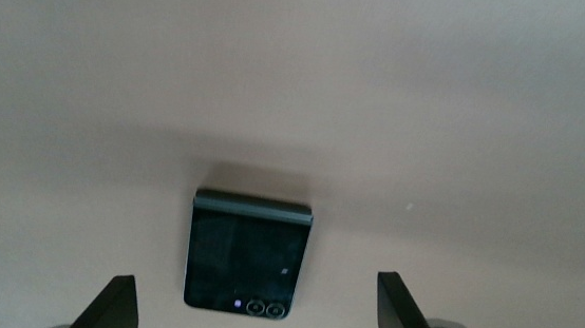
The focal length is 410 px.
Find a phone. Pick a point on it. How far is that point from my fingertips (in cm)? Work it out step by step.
Where the fingertips would meet: pixel (257, 281), depth ≈ 16.4 cm
Phone: pixel (248, 253), depth ≈ 24.4 cm
Ahead = object depth - fingertip depth = 24.4 - 16.4 = 8.0 cm
Right of the fingertips ≈ -1.1 cm
Down from the fingertips ≈ 1.3 cm
Distance = √(ahead² + right² + down²) = √(8.0² + (-1.1)² + 1.3²) = 8.2 cm
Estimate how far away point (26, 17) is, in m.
0.210
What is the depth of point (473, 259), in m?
0.265
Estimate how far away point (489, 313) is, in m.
0.281
